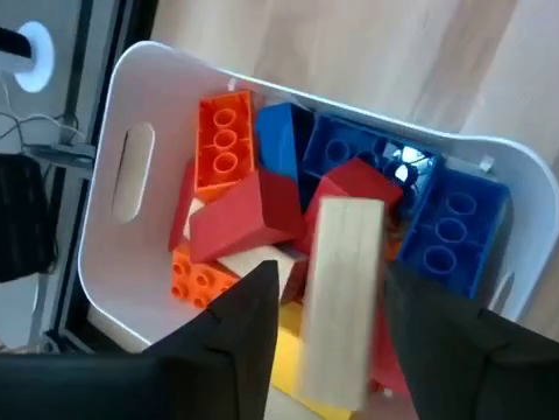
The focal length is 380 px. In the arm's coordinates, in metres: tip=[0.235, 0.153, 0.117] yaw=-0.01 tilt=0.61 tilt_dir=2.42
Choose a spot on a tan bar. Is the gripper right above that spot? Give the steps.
Tan bar: at (338, 296)
Spot straight below the gripper: (361, 268)
Offset right in the picture ~ -0.008 m
Offset up in the picture ~ -0.010 m
Picture right, in the arm's axes = (cos(yaw), sin(yaw)) = (cos(-0.01), sin(-0.01)) = (1.000, -0.010)
Picture up, in the arm's axes = (-sin(yaw), cos(yaw)) = (0.010, 1.000)
Move = offset right * picture right + offset up * picture up = -0.008 * (1.000, -0.010) + (-0.010) * (0.010, 1.000) = (-0.008, -0.010) m
New position = tip + move = (0.235, 0.153) + (-0.008, -0.010) = (0.227, 0.143) m
Distance to move = sqrt((-0.008)**2 + (-0.010)**2) = 0.013 m
Lined up (within 0.02 m)? 0.013 < 0.02, so yes
